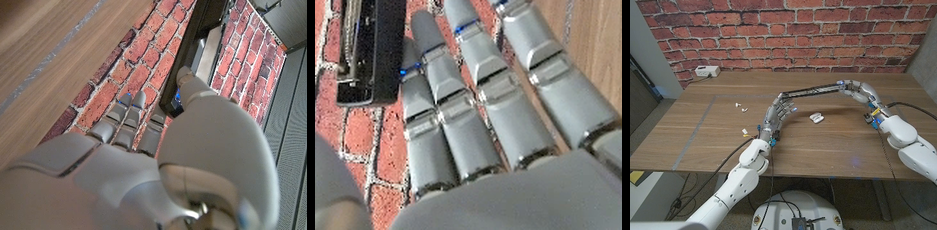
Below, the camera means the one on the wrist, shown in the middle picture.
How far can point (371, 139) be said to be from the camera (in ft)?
1.953

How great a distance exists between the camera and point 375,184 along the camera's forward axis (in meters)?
0.594

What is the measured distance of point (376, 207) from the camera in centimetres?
59.4

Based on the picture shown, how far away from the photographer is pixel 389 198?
0.597 m

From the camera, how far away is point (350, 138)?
591 mm

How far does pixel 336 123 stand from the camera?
1.933ft

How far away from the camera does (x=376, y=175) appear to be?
595mm

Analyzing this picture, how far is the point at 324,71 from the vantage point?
0.589 metres
